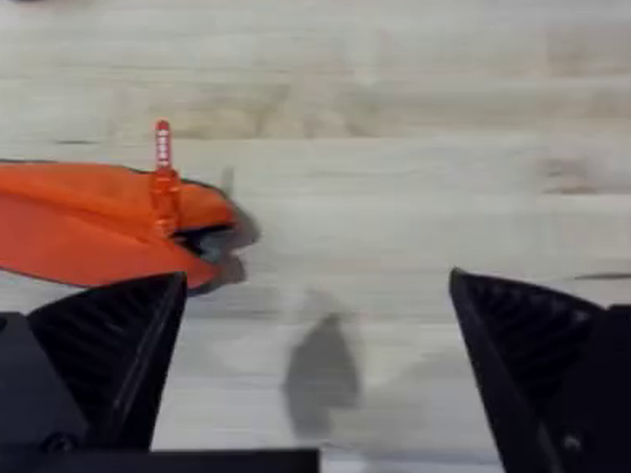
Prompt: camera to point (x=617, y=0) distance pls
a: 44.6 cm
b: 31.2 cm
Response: a: 44.6 cm

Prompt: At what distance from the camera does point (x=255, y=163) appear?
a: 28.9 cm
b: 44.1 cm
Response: b: 44.1 cm

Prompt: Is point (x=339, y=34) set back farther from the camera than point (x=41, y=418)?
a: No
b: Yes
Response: b: Yes

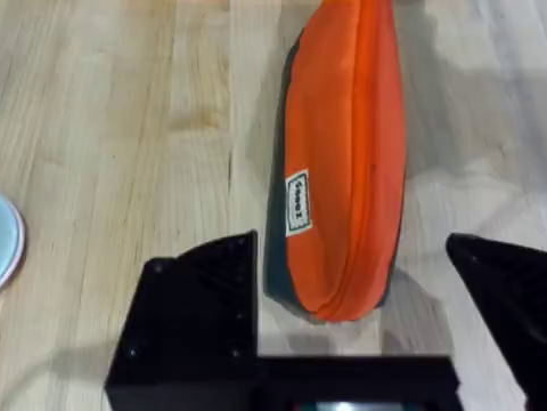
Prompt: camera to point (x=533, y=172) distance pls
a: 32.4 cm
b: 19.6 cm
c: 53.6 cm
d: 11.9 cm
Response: a: 32.4 cm

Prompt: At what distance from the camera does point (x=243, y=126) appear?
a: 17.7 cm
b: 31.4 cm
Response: b: 31.4 cm

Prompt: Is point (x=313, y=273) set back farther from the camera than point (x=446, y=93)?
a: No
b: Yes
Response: a: No

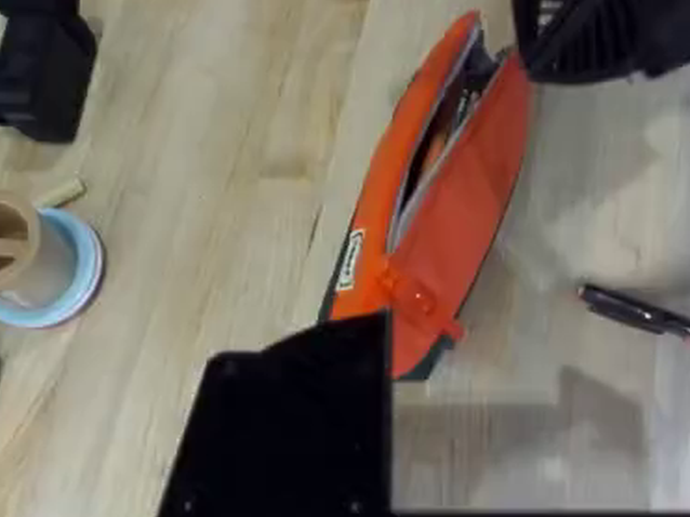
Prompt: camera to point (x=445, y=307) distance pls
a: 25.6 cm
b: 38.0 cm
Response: b: 38.0 cm

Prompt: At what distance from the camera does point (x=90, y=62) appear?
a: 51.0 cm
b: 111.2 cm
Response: a: 51.0 cm

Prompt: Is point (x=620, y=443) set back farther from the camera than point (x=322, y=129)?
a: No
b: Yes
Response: a: No

